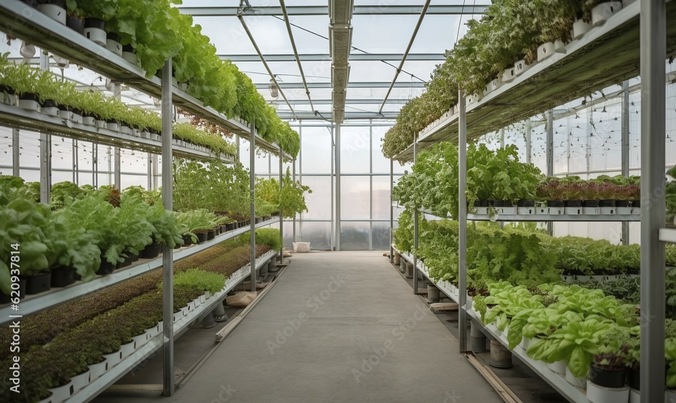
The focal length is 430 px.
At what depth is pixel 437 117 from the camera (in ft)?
18.7

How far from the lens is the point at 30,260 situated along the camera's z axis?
182cm

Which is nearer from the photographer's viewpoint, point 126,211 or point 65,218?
point 65,218

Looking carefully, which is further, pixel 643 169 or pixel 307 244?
pixel 307 244

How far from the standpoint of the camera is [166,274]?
3.22m

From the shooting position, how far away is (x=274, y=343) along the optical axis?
4.36m

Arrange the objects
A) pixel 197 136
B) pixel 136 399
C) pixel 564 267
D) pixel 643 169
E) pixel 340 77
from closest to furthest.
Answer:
pixel 643 169, pixel 136 399, pixel 564 267, pixel 197 136, pixel 340 77

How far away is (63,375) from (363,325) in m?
3.35

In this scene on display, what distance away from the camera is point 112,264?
95.5 inches

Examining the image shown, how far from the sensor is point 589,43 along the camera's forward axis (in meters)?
2.25

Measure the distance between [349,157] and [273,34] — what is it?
683 cm

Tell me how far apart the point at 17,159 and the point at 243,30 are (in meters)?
3.97

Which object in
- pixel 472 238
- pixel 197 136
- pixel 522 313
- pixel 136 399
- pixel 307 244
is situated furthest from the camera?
pixel 307 244

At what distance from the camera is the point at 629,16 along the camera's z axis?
6.15 feet

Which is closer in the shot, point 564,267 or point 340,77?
point 564,267

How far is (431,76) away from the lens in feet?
18.2

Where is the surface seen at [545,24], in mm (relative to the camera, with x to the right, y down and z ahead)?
(1191, -1020, 2475)

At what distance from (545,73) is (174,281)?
3841 mm

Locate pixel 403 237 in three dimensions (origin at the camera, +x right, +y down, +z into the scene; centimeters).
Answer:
(124, 68, 808)

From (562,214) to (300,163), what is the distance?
34.7 feet

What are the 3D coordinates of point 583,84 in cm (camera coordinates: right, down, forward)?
(185, -88, 324)

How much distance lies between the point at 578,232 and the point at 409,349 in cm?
433

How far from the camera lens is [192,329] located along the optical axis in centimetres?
498
